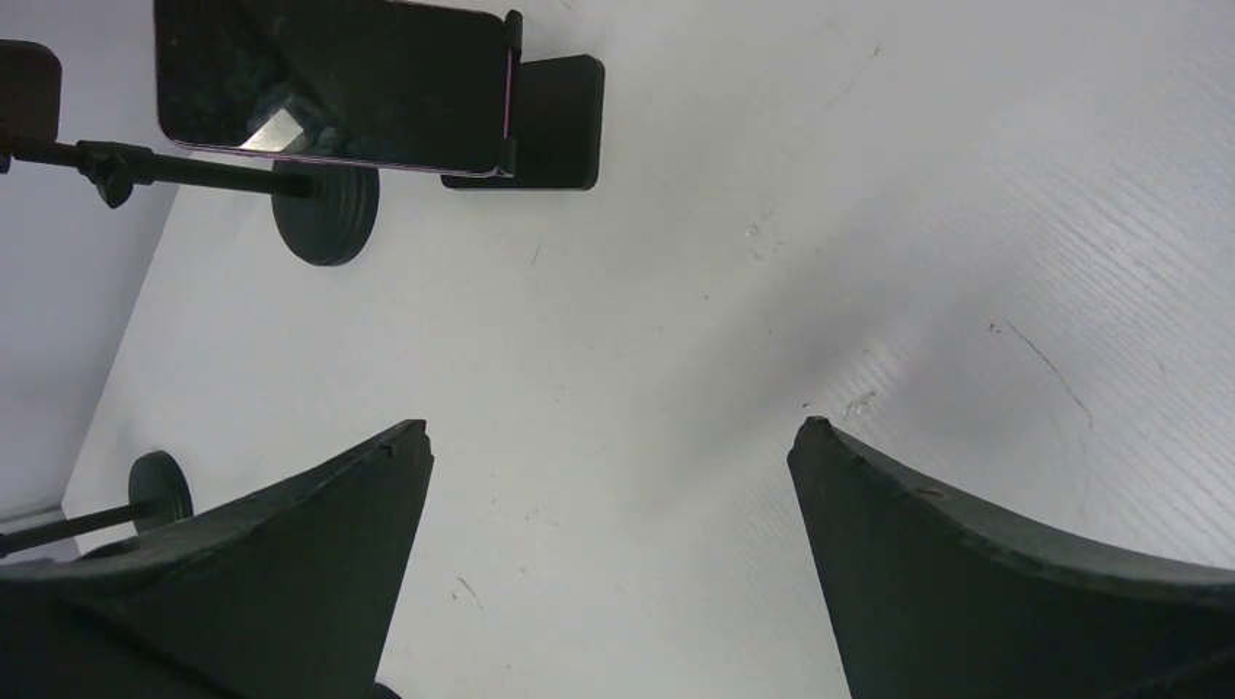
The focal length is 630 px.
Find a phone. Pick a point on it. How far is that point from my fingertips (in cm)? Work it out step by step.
Where the fingertips would meet: pixel (612, 430), depth ≈ 14.9 cm
Phone: pixel (341, 80), depth ≈ 26.6 cm
Ahead = object depth − fingertip depth = 26.6 − 14.9 = 11.7 cm
Right of the fingertips ≈ -11.7 cm
Down from the fingertips ≈ -13.5 cm
Straight-line distance = √(ahead² + right² + down²) = √(11.7² + (-11.7)² + (-13.5)²) = 21.4 cm
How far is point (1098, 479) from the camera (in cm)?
23.1
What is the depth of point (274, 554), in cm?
7.6
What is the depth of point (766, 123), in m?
0.286
